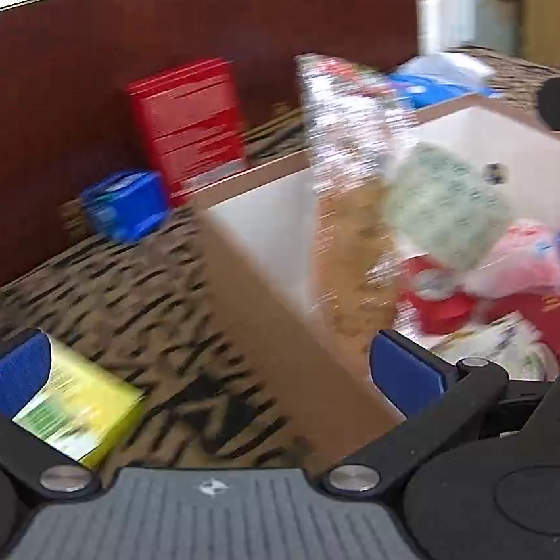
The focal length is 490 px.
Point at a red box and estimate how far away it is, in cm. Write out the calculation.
Location: (188, 115)
Edge pixels: (145, 147), (240, 117)
Size in pixels = sqrt((240 - 145)**2 + (147 - 117)**2) = 100 px
Real size ~ 10.9 cm
Distance from the camera = focal length * real size / size in pixels = 490 * 10.9 / 100 = 53.4 cm
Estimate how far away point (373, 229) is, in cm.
33.0
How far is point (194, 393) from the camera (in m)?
0.32
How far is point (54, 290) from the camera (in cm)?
42.7
